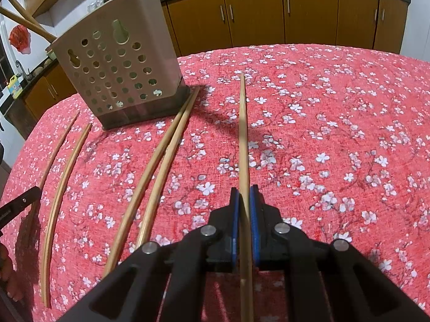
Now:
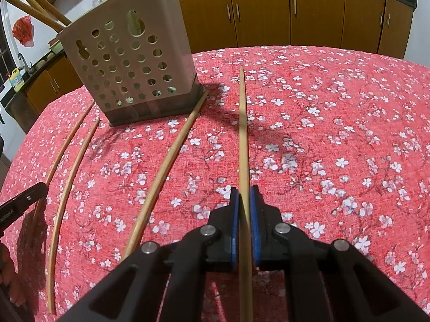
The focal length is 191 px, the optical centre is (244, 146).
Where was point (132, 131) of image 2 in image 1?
[123, 134]
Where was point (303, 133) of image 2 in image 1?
[284, 130]
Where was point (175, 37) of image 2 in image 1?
[158, 42]
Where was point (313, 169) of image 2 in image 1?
[292, 165]
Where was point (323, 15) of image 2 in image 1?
[317, 13]
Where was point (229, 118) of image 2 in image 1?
[212, 118]
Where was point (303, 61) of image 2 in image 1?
[290, 58]
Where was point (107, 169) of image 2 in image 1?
[100, 170]
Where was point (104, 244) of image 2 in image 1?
[96, 240]
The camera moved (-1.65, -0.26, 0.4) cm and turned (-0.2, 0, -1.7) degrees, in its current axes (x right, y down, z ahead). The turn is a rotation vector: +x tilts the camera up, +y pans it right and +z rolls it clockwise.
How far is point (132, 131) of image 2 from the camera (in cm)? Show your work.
Same point in image 1: (123, 134)
Lens distortion: too large to triangulate
Depth ~ 19.1 cm
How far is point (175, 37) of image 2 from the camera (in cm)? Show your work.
Same point in image 1: (158, 42)
Lens distortion: too large to triangulate
Depth ~ 14.1 cm
